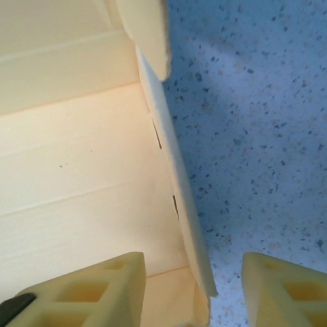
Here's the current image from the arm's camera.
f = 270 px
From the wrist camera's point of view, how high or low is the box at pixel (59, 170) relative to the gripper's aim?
0.010 m up

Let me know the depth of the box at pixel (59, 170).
Approximately 0.135 m

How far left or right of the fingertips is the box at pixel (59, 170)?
0.068 m to the left

